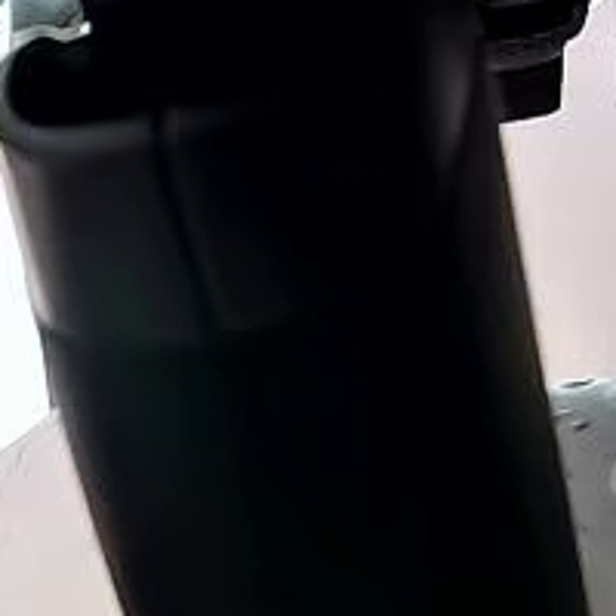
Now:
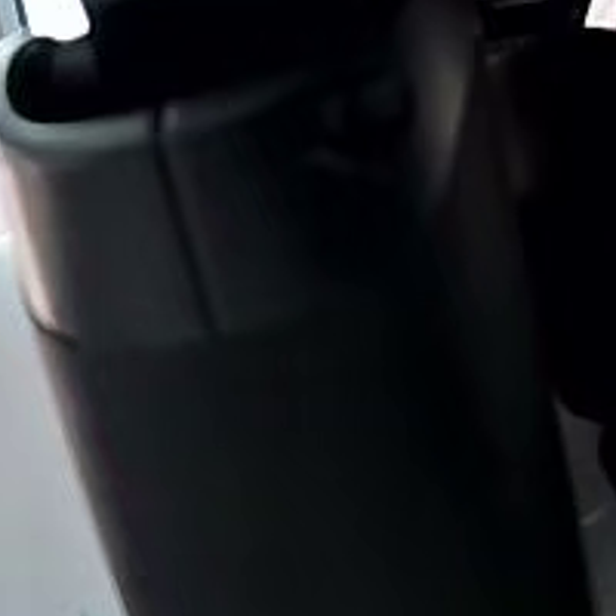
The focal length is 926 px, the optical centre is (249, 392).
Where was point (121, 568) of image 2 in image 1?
on the gripper
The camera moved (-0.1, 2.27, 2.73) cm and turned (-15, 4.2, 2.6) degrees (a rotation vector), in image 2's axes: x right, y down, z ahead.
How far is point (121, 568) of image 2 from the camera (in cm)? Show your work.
Same point in image 1: it moves with the camera, so can't triangulate
Depth by eye ≈ 6.0 cm
